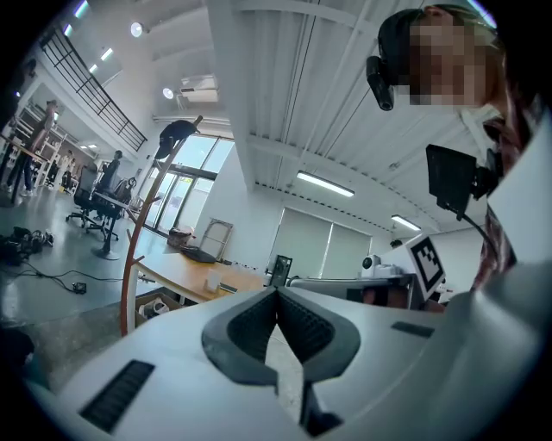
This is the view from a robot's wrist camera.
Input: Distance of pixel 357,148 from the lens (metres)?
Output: 1.68
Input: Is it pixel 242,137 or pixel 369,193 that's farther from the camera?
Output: pixel 369,193
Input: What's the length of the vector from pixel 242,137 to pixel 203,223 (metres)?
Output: 2.81
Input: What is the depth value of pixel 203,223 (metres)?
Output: 3.69
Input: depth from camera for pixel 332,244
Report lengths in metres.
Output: 3.90
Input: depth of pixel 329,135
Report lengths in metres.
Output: 1.67
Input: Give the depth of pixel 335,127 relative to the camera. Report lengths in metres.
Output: 1.50
